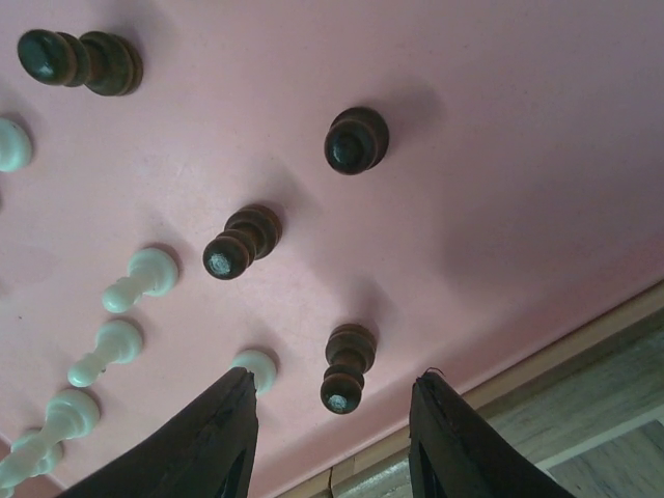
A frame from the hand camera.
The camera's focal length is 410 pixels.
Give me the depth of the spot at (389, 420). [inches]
about 5.0 in
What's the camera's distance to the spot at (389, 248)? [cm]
about 11.6 cm
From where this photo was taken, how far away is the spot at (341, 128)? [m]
about 0.083 m
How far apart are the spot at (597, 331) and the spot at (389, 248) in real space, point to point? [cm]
about 5.6 cm
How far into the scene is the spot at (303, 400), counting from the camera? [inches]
about 5.5 in
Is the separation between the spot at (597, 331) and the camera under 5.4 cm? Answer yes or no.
no
